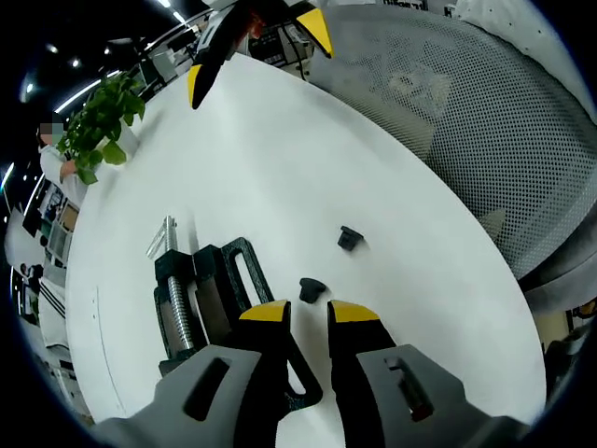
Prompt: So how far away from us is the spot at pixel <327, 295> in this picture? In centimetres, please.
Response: 13.7 cm.

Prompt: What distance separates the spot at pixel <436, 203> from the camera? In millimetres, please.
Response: The spot at pixel <436, 203> sits about 148 mm away.

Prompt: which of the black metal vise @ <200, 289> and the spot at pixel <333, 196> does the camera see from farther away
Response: The spot at pixel <333, 196>, it's more distant.

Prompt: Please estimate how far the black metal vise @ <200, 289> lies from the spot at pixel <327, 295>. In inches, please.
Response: 3.9 in

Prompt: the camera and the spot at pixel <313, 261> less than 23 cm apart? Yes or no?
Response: Yes

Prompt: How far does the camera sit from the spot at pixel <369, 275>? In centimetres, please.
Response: Maybe 13.7 cm.

